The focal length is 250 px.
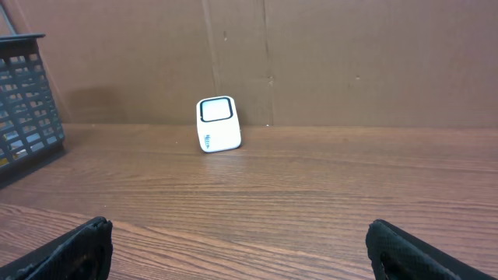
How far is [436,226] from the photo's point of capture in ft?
1.01

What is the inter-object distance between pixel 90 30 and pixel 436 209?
2.916 ft

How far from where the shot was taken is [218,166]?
1.628 feet

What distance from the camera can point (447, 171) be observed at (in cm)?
39.8

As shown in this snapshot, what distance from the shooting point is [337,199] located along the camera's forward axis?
372 mm

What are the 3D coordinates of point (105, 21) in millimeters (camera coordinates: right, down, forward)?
(-385, -321, 682)

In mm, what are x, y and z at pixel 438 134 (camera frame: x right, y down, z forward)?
(391, -10, 508)

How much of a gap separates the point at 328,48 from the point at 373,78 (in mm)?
116

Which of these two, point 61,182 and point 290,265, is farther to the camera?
point 61,182

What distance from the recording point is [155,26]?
2.093ft

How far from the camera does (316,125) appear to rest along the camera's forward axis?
2.015 ft

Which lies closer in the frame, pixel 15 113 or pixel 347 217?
pixel 347 217

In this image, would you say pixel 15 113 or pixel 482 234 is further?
pixel 15 113

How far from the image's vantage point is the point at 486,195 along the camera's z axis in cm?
34.2

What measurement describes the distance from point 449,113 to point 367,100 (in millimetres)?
160

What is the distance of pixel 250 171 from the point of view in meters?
0.47

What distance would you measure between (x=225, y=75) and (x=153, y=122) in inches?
11.76
